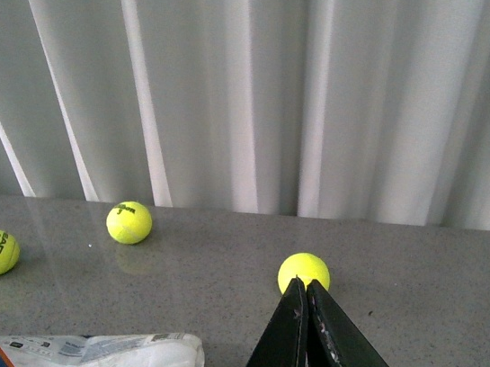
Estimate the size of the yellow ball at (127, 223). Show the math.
Real span ≈ 6.8 cm
Edge pixels: (106, 223), (151, 223)
Apparent span = 151 − 106 = 45 px
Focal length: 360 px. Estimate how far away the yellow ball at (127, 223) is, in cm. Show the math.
Depth = focal length × real span ÷ apparent span = 360 × 6.8 ÷ 45 = 54.4 cm
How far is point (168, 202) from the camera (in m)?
0.691
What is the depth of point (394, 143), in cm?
60.0
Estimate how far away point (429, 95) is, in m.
0.535
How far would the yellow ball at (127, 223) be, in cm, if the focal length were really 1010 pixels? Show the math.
Depth = focal length × real span ÷ apparent span = 1010 × 6.8 ÷ 45 = 152.6 cm
